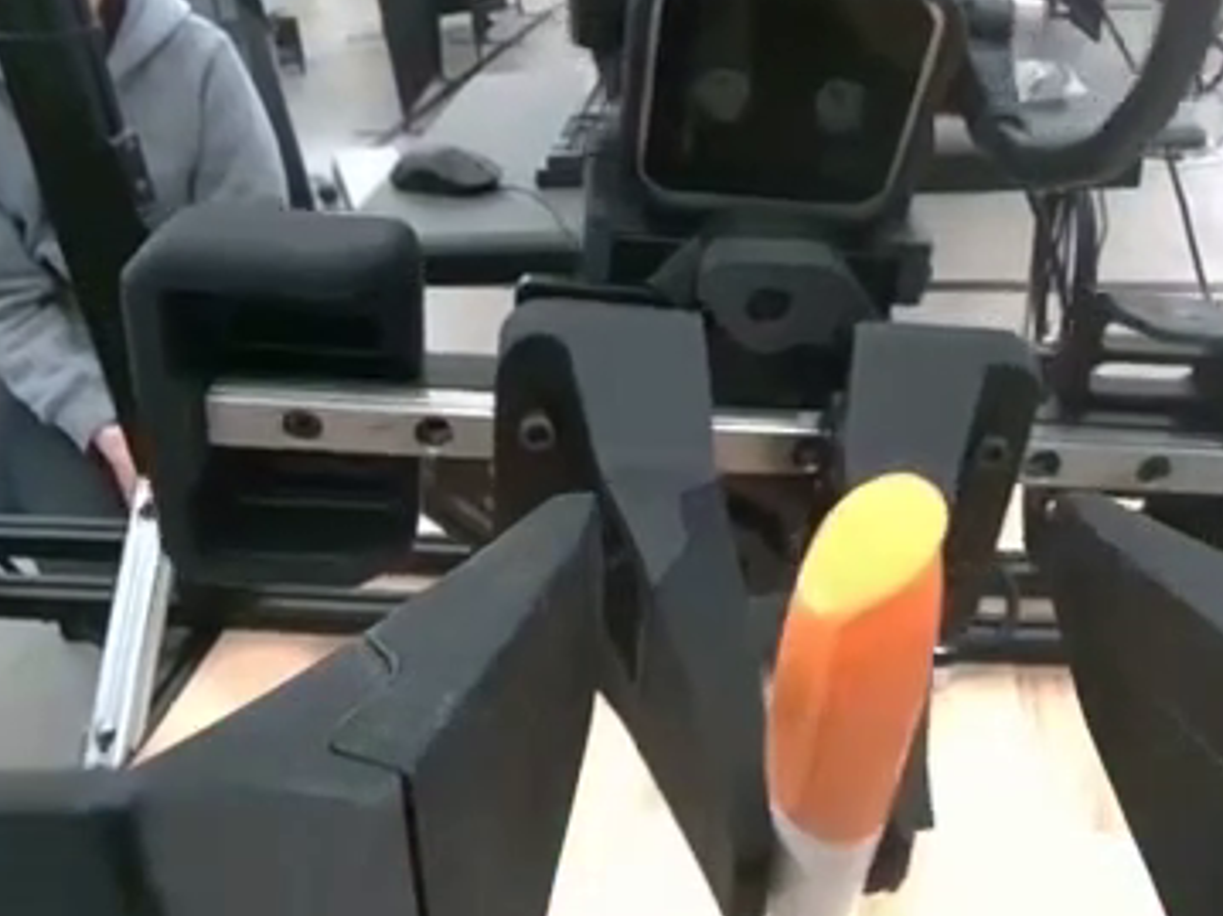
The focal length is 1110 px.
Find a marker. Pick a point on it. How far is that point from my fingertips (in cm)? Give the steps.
Where the fingertips would meet: pixel (825, 526), depth ≈ 10.9 cm
Marker: pixel (856, 655), depth ≈ 9.4 cm
Ahead = object depth - fingertip depth = 9.4 - 10.9 = -1.5 cm
Right of the fingertips ≈ 0.1 cm
Down from the fingertips ≈ 0.8 cm
Straight-line distance = sqrt(ahead^2 + right^2 + down^2) = sqrt((-1.5)^2 + 0.1^2 + 0.8^2) = 1.7 cm
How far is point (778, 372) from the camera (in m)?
0.187
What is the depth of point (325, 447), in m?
0.176
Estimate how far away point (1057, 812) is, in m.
0.509
